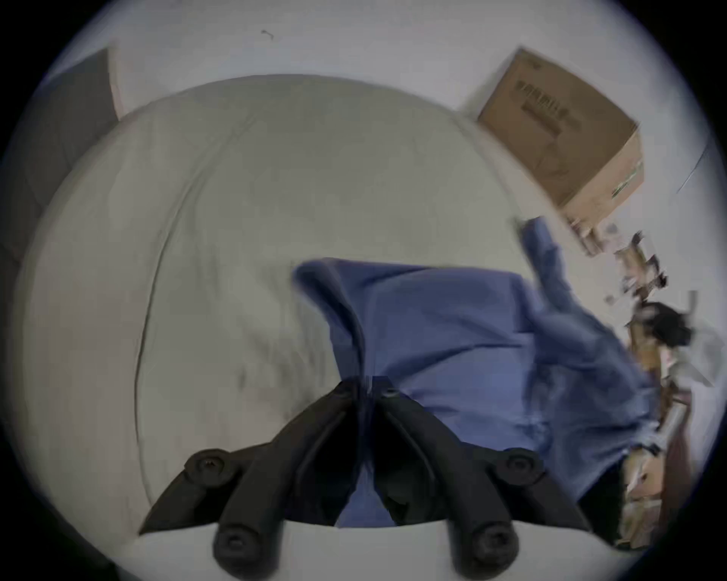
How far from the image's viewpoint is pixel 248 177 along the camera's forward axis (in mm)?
182

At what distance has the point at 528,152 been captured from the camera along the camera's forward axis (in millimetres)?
564

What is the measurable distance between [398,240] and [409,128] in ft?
1.352

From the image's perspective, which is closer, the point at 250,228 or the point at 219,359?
the point at 219,359

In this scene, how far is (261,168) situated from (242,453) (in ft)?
0.810

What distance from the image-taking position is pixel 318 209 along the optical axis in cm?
19.5

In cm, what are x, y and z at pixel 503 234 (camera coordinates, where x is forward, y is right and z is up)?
(34.3, 26.3, 10.8)

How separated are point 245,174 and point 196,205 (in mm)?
63

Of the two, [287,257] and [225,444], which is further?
[287,257]

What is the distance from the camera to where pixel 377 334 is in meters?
0.161

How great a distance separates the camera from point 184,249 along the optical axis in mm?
130

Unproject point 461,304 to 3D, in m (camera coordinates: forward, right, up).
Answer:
(0.197, 0.095, -0.012)

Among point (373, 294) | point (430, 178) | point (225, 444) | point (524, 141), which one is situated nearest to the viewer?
point (225, 444)

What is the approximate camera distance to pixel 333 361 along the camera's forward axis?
0.143 m

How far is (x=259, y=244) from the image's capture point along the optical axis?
0.157 meters

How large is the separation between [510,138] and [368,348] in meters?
1.036

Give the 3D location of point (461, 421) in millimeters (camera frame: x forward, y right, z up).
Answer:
(150, 83, -112)

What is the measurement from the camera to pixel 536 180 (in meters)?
0.567

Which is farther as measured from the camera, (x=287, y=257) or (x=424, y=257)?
(x=424, y=257)

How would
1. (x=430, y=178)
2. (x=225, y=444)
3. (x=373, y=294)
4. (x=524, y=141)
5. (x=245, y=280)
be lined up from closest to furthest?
(x=225, y=444) < (x=245, y=280) < (x=373, y=294) < (x=430, y=178) < (x=524, y=141)

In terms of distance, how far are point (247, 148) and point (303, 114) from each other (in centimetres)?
16.3

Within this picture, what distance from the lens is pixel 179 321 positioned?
11.1cm

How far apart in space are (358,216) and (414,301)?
0.102 meters
